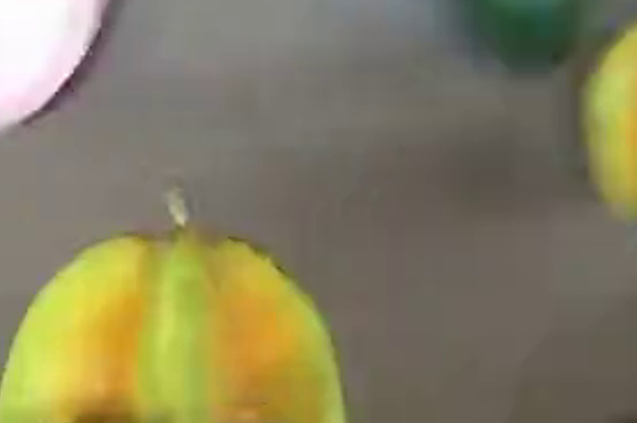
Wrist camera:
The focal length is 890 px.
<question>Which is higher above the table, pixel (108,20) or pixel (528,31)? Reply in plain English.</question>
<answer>Pixel (528,31) is higher.</answer>
